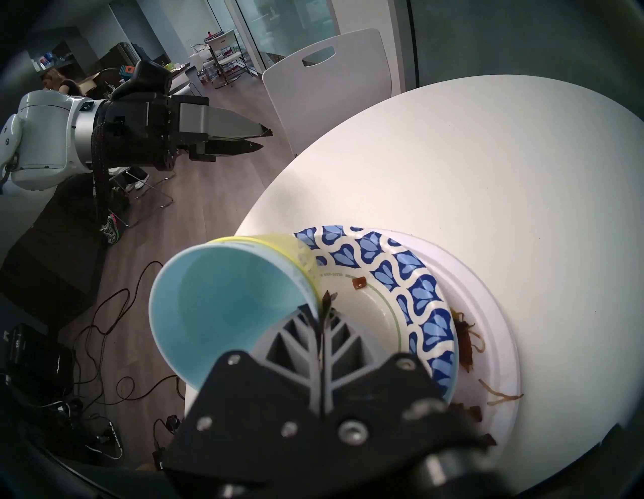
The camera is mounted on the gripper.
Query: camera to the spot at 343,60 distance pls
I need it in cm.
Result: 78.2
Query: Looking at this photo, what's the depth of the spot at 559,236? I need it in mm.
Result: 206
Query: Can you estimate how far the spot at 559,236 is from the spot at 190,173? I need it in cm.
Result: 274.8
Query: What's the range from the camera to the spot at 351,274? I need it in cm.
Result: 22.4
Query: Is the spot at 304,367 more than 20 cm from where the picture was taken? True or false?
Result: False.
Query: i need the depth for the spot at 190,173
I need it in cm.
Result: 236.9
